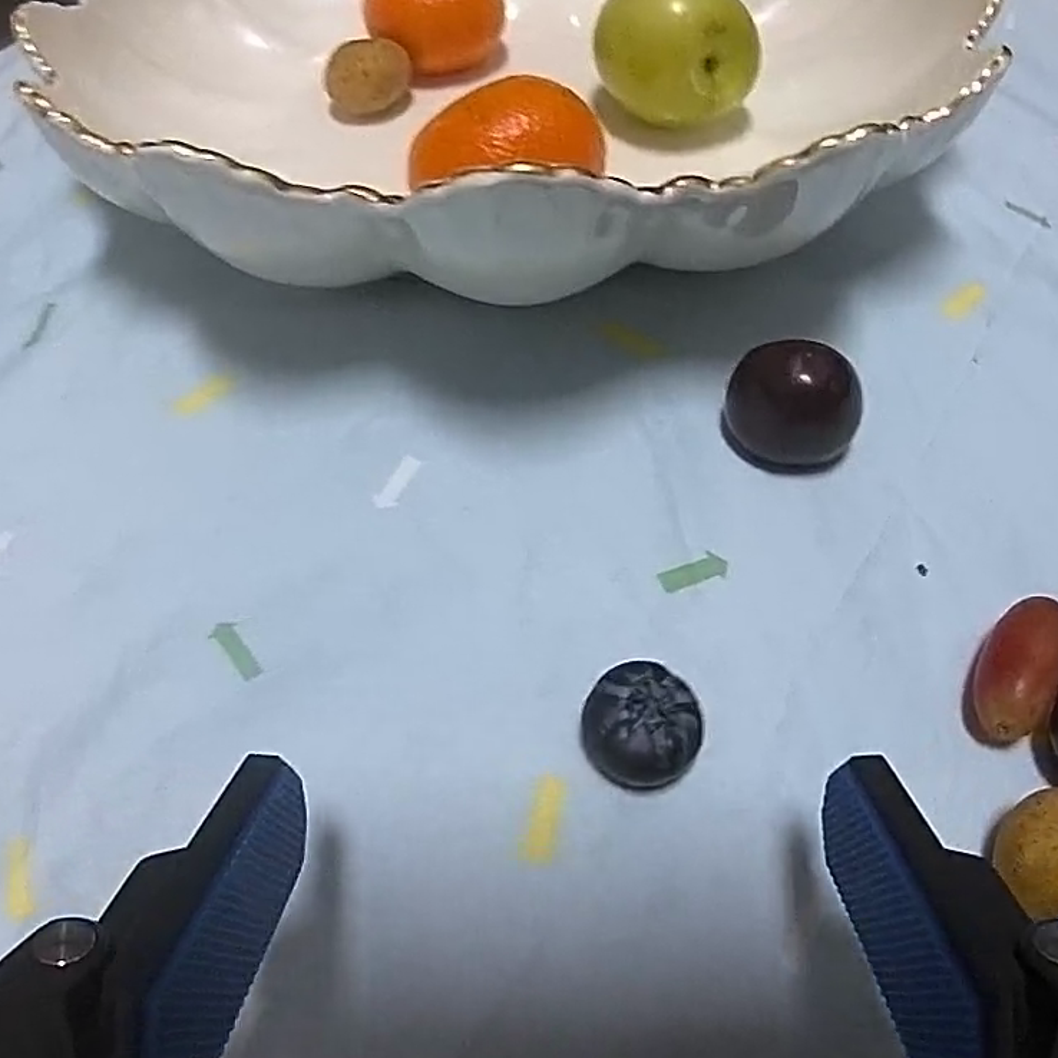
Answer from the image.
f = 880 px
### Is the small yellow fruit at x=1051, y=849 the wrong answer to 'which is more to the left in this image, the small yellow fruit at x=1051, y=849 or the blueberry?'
yes

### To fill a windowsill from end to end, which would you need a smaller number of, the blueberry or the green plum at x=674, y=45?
the green plum

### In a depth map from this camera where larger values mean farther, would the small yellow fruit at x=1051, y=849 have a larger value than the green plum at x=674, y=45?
no

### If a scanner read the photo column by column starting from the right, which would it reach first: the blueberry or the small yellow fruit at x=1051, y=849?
the small yellow fruit

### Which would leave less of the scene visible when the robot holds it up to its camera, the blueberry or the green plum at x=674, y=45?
the green plum

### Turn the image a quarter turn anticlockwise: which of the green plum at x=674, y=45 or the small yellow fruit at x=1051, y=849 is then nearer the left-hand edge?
the green plum

